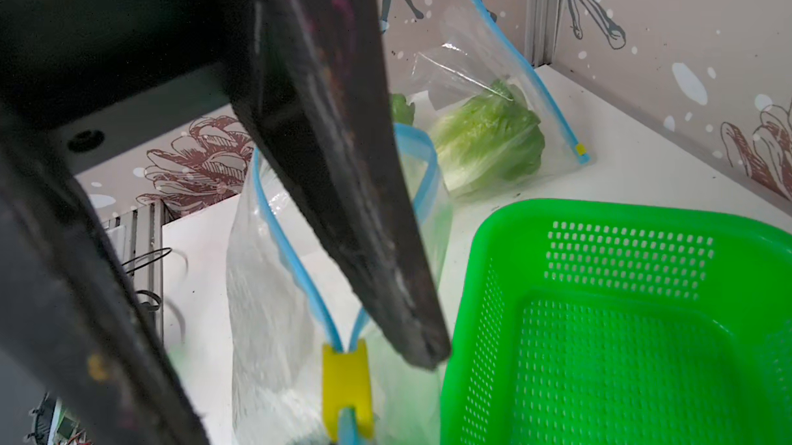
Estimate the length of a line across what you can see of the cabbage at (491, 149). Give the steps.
Physical span ≈ 10.4 cm
Edge pixels: (474, 96), (501, 179)
Span in the image = √((501 - 474)² + (179 - 96)²) = 87 px
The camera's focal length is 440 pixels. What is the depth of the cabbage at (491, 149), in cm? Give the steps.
Distance = focal length · physical span / span in the image = 440 · 10.4 / 87 = 52.6 cm
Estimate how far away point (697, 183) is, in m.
0.530
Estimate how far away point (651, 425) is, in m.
0.371
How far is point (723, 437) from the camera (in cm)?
35.3
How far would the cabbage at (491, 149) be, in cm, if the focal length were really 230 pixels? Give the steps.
Distance = focal length · physical span / span in the image = 230 · 10.4 / 87 = 27.5 cm
